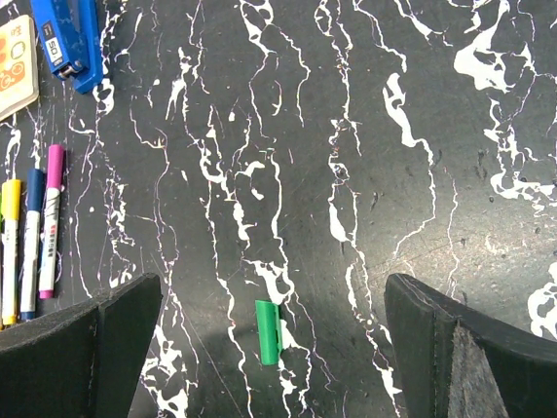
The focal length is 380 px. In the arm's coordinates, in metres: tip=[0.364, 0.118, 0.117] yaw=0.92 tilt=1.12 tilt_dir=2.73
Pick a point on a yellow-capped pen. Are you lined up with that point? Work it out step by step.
Yellow-capped pen: pixel (12, 189)
Going straight down, the gripper lands at: (345, 291)
Error right in the image ≈ -0.331 m
Error up in the image ≈ 0.104 m
Image right, in the arm's axes = (cos(yaw), sin(yaw)) = (cos(0.92), sin(0.92)) = (0.606, 0.796)
Image up, in the arm's axes = (-sin(yaw), cos(yaw)) = (-0.796, 0.606)
Move = error right × image right + error up × image up = -0.331 × (0.606, 0.796) + 0.104 × (-0.796, 0.606) = (-0.283, -0.200) m
New position = tip + move = (0.364, 0.118) + (-0.283, -0.200) = (0.081, -0.082) m
Distance to move = √((-0.283)² + (-0.200)²) = 0.347 m
Lined up (within 0.02 m)? 0.347 ≥ 0.02, so no
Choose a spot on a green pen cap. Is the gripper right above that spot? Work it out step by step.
Green pen cap: pixel (267, 311)
Going straight down, the gripper lands at: (345, 291)
Error right in the image ≈ -0.050 m
Error up in the image ≈ -0.013 m
Image right, in the arm's axes = (cos(yaw), sin(yaw)) = (cos(0.92), sin(0.92)) = (0.606, 0.796)
Image up, in the arm's axes = (-sin(yaw), cos(yaw)) = (-0.796, 0.606)
Move = error right × image right + error up × image up = -0.050 × (0.606, 0.796) + (-0.013) × (-0.796, 0.606) = (-0.020, -0.048) m
New position = tip + move = (0.364, 0.118) + (-0.020, -0.048) = (0.344, 0.070) m
Distance to move = √((-0.020)² + (-0.048)²) = 0.052 m
Lined up (within 0.02 m)? 0.052 ≥ 0.02, so no
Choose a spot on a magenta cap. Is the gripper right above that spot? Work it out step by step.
Magenta cap: pixel (56, 153)
Going straight down, the gripper lands at: (345, 291)
Error right in the image ≈ -0.268 m
Error up in the image ≈ 0.131 m
Image right, in the arm's axes = (cos(yaw), sin(yaw)) = (cos(0.92), sin(0.92)) = (0.606, 0.796)
Image up, in the arm's axes = (-sin(yaw), cos(yaw)) = (-0.796, 0.606)
Move = error right × image right + error up × image up = -0.268 × (0.606, 0.796) + 0.131 × (-0.796, 0.606) = (-0.267, -0.134) m
New position = tip + move = (0.364, 0.118) + (-0.267, -0.134) = (0.097, -0.016) m
Distance to move = √((-0.267)² + (-0.134)²) = 0.299 m
Lined up (within 0.02 m)? 0.299 ≥ 0.02, so no
